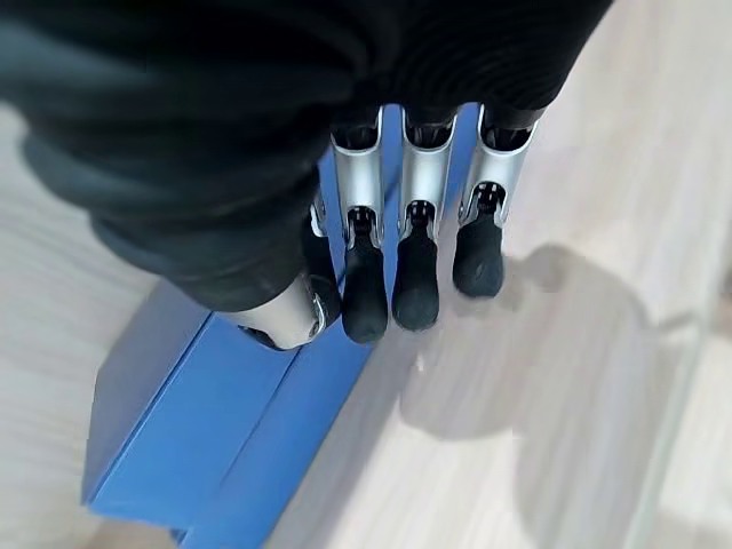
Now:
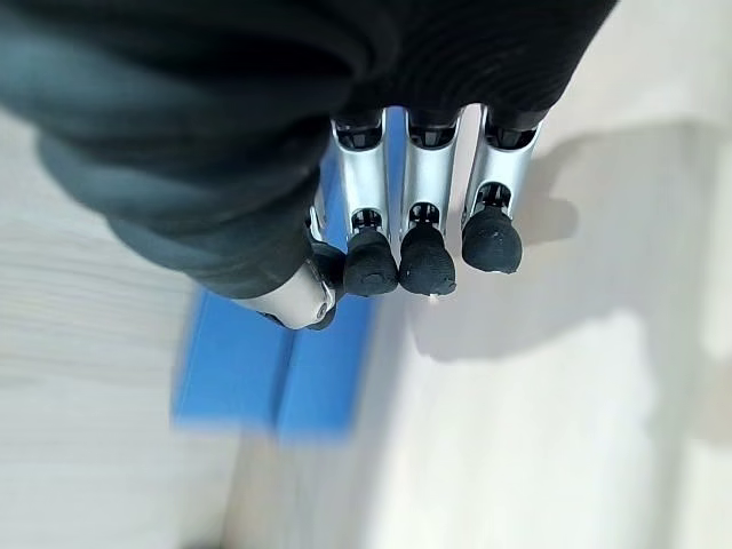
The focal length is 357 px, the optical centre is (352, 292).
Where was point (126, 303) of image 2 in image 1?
[80, 282]
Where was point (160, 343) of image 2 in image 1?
[100, 335]
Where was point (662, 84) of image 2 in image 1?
[696, 292]
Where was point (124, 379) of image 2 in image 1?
[44, 362]
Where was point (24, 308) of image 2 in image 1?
out of view
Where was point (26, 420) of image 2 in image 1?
out of view
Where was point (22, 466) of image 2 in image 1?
out of view
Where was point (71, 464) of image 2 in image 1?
out of view
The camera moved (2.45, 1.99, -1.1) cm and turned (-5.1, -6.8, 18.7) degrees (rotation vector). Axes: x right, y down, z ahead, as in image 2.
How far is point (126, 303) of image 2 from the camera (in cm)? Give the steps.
Match in image 1: (80, 282)
Lens distortion: small
Corrected for the turn = (80, 282) rotated by (5.1, 6.8, -18.7) degrees = (147, 327)
Shift in y = 327 − 303 = 24 px
Pixels from centre = 327 − 292 = 35 px
Depth = (focal length × move down − pixels from centre × move ahead) / shift = (357 × 1.99 − 35 × (-1.1)) / 24 = (710.43 − (-38.5)) / 24 = 748.93 / 24 = 31.2 cm
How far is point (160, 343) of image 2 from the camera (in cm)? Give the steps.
Match in image 1: (100, 335)
Lens distortion: small
Corrected for the turn = (100, 335) rotated by (5.1, 6.8, -18.7) degrees = (181, 367)
Shift in y = 367 − 343 = 24 px
Pixels from centre = 367 − 292 = 75 px
Depth = (focal length × move down − pixels from centre × move ahead) / shift = (357 × 1.99 − 75 × (-1.1)) / 24 = (710.43 − (-82.5)) / 24 = 792.93 / 24 = 33.0 cm
